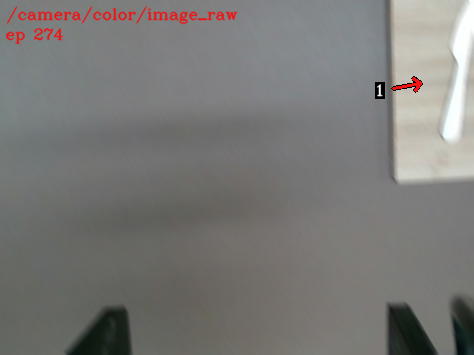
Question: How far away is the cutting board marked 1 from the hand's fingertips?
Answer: Around 41.2 cm.

